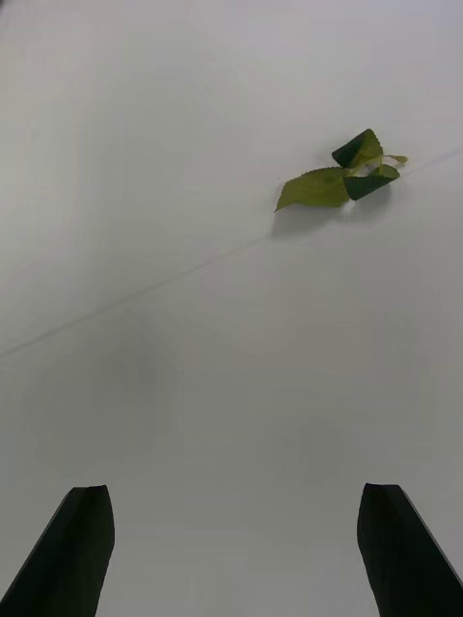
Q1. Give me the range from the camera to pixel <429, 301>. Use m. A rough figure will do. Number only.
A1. 0.26

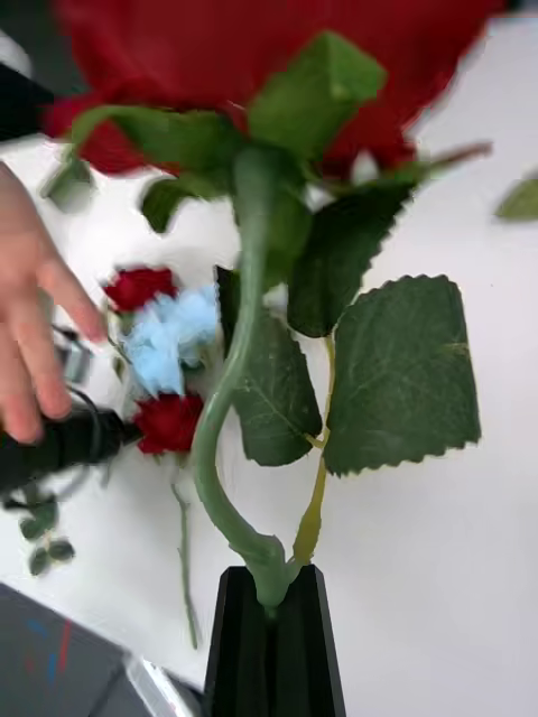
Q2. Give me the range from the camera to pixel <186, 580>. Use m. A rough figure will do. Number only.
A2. 0.53

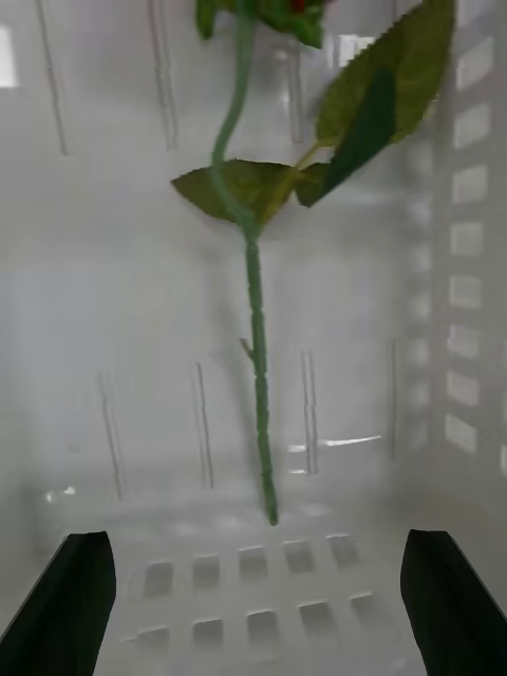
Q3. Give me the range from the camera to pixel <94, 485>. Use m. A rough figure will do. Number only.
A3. 0.22

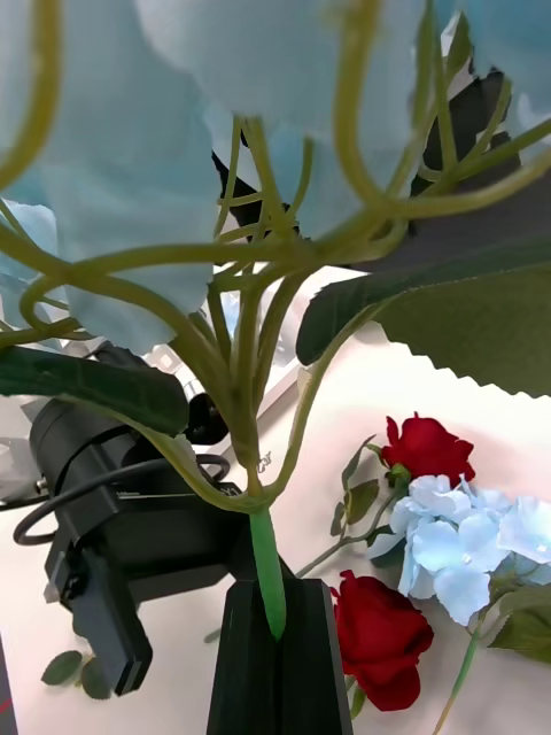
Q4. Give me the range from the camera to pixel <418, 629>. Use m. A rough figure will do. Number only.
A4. 0.33

